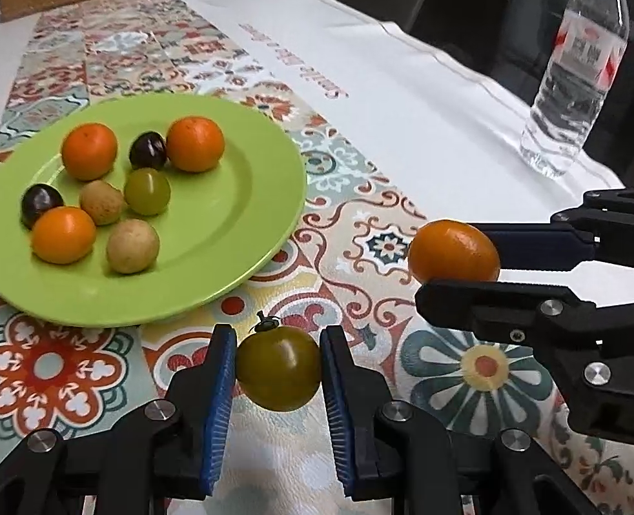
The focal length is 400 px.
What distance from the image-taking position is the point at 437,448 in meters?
0.069

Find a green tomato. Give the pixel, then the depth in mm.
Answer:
(279,368), 114 mm

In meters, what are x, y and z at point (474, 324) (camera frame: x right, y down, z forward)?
(0.050, 0.022, 0.119)

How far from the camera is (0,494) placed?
0.045 m

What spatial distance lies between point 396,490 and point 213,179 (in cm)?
22.2

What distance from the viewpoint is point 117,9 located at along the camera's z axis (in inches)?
22.30

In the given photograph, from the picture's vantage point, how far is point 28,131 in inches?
10.89

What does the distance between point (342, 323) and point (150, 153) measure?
0.160m

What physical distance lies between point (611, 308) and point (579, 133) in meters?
0.288

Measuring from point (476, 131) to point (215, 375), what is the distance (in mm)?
362

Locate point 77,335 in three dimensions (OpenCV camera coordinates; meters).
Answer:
(-0.118, 0.041, 0.169)

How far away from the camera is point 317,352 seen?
0.405 feet

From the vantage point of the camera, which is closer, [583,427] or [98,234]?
[583,427]

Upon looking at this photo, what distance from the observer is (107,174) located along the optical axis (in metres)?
0.242

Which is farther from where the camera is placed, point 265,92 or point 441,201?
point 265,92

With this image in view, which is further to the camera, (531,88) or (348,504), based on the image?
(531,88)

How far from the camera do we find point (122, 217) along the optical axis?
0.711 feet

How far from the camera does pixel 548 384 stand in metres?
0.186

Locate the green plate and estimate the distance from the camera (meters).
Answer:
(255,211), 0.223 meters
